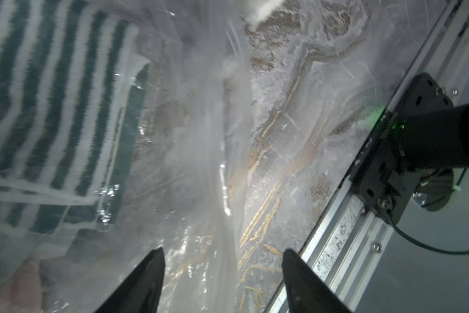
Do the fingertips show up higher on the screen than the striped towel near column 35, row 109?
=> No.
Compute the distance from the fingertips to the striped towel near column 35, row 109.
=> Around 18.7cm, I'd say.
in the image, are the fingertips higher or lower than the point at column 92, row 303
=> The fingertips are higher in the image.
